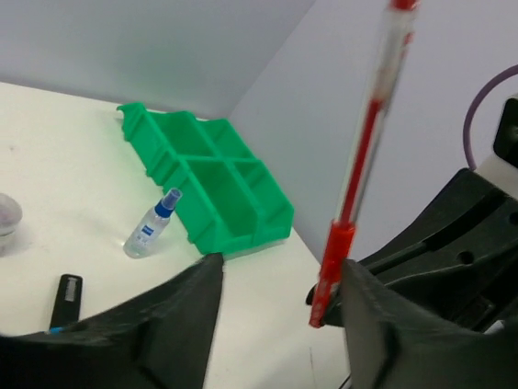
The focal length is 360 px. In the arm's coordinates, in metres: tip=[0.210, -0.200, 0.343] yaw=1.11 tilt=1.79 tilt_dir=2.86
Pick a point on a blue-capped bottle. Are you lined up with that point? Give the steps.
Blue-capped bottle: at (156, 220)
Where the gripper would land if lowered straight down: (279, 264)
Error right in the picture ≈ -0.028 m
Error up in the picture ≈ 0.282 m
Picture right, in the arm's axes = (cos(yaw), sin(yaw)) = (cos(1.11), sin(1.11)) = (0.445, 0.896)
Picture up, in the arm's axes = (-sin(yaw), cos(yaw)) = (-0.896, 0.445)
Move = error right × picture right + error up × picture up = -0.028 × (0.445, 0.896) + 0.282 × (-0.896, 0.445) = (-0.265, 0.100) m
Target = tip + move = (0.210, -0.200) + (-0.265, 0.100) = (-0.055, -0.100) m
Distance to move = √((-0.265)² + 0.100²) = 0.283 m
Lined up (within 0.02 m)? 0.283 ≥ 0.02, so no
